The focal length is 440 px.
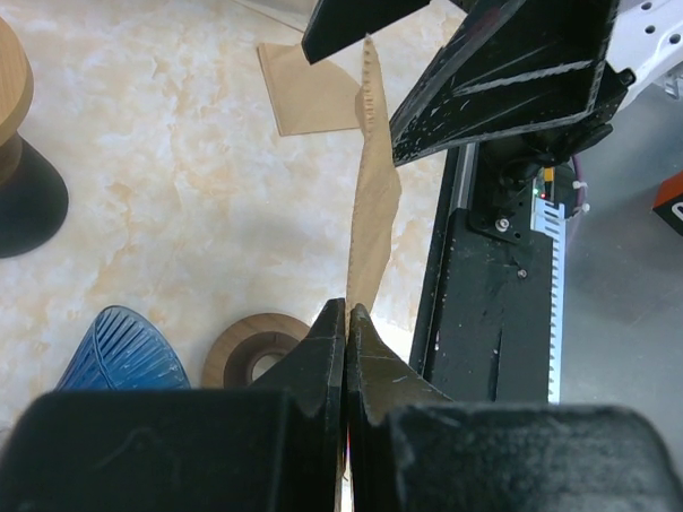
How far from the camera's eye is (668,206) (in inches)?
20.26

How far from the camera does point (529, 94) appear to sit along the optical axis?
166 millimetres

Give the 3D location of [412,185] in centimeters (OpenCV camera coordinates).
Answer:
(7.2, -7.2, 45.3)

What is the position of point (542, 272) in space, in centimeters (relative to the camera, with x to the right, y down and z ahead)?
(20.5, 1.7, 44.8)

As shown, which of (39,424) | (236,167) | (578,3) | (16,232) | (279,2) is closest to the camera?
(39,424)

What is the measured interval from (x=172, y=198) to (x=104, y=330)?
142mm

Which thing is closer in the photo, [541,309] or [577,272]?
[541,309]

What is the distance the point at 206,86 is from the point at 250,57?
0.205ft

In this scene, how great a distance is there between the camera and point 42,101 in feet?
1.240

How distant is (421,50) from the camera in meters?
0.532

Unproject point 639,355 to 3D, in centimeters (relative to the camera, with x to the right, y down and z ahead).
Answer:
(30.5, 10.2, 44.6)

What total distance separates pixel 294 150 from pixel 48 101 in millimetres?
217

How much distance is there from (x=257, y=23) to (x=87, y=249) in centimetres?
30.2

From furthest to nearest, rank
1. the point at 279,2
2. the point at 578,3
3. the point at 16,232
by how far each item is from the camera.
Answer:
the point at 279,2
the point at 16,232
the point at 578,3

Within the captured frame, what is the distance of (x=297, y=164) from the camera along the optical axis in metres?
0.425

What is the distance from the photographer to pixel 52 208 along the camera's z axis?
33.2 centimetres

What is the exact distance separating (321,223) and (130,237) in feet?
0.531

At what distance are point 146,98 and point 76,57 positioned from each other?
0.241ft

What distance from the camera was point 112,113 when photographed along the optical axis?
39.2cm

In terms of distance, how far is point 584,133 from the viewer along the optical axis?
1.208ft

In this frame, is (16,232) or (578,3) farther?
(16,232)

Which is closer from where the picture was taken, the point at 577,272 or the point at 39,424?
the point at 39,424

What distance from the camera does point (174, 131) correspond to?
402 mm
